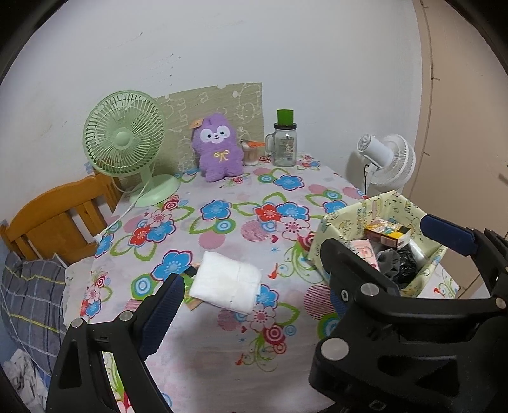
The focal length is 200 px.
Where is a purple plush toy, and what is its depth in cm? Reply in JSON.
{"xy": [214, 141], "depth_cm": 53.8}
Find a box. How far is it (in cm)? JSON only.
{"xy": [346, 224], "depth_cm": 28.1}
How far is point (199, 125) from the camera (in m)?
0.544
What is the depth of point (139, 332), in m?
0.063
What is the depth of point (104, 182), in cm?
52.2
